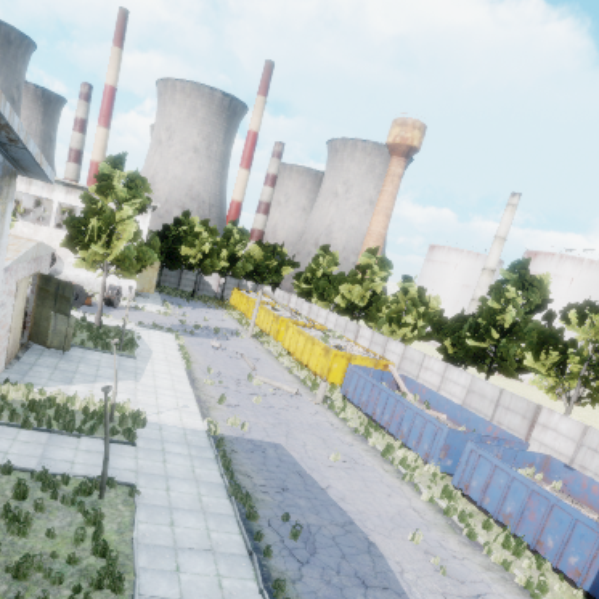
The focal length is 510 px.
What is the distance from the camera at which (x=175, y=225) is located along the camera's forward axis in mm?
78580

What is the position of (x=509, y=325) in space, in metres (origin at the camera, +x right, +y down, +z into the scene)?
(13.85, 2.02, 36.94)

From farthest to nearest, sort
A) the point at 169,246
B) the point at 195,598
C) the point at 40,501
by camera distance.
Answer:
the point at 169,246, the point at 40,501, the point at 195,598

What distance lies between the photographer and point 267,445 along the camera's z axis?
2143cm

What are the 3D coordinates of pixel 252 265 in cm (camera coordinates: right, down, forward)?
(-749, -478, 7962)

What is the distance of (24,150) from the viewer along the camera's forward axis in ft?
24.4

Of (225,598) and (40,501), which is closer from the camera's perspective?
(225,598)

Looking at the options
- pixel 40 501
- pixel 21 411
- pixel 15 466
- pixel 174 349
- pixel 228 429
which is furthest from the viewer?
pixel 174 349

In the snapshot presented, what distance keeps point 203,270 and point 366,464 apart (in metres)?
50.5

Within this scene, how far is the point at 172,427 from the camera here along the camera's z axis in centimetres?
2028

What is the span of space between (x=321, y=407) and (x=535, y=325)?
48.8ft

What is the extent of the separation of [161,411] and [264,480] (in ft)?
21.5

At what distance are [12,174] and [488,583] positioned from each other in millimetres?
16452

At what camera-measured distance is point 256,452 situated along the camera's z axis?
20309mm

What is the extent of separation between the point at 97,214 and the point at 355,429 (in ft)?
70.9

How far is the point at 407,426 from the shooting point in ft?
88.5

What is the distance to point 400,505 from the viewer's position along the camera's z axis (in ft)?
63.0

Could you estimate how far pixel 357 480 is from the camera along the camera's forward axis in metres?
20.4

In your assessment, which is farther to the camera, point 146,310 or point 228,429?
point 146,310

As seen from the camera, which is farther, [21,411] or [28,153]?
[21,411]

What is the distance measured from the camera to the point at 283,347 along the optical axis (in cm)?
4751

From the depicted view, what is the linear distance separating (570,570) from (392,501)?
5830mm

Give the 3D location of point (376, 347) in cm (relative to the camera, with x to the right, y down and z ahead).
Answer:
(657, 451, 4674)
